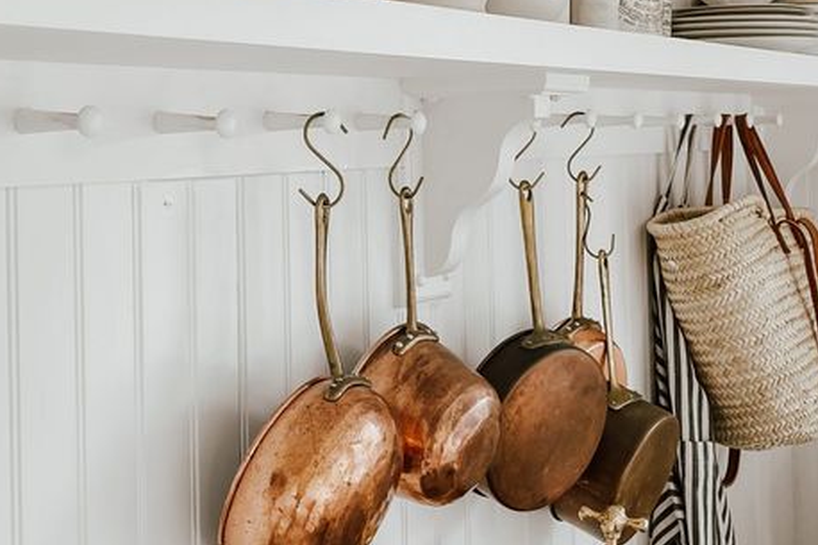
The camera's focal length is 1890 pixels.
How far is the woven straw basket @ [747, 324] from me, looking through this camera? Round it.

Roughly 2.08m from the viewpoint.

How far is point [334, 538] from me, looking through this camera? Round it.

Roughly 1.48m from the viewpoint.

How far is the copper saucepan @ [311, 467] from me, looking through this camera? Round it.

Roughly 1.47m from the viewpoint.

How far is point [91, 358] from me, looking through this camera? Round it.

Roughly 1.40m from the viewpoint.

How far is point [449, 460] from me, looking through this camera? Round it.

Roughly 1.61m from the viewpoint.

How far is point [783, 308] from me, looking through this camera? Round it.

Roughly 2.12m from the viewpoint.

